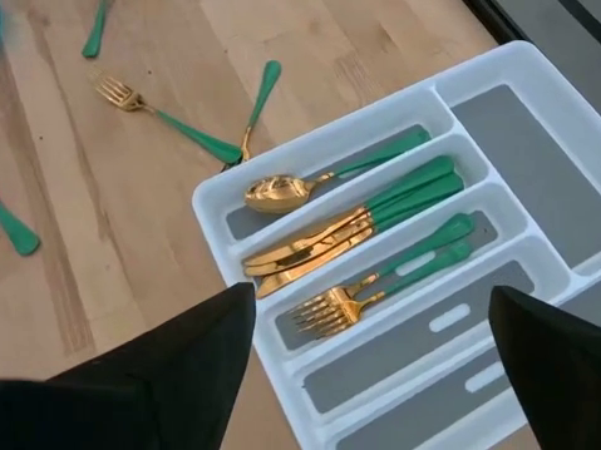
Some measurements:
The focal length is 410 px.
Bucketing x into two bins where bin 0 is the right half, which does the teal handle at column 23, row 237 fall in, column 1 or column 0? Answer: column 1
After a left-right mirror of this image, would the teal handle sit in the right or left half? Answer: right
